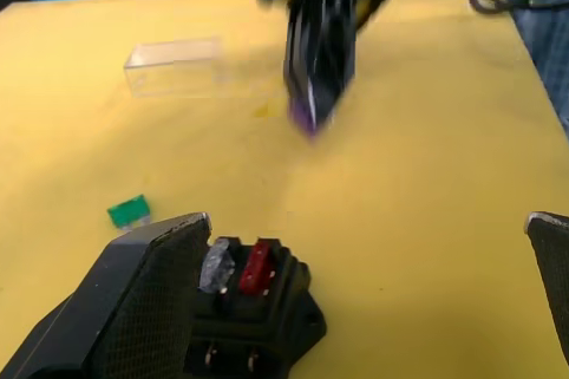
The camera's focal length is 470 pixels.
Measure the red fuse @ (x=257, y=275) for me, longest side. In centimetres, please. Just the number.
1.7
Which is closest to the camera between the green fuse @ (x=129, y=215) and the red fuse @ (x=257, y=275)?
red fuse
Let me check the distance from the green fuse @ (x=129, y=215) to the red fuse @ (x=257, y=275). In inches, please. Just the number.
4.1
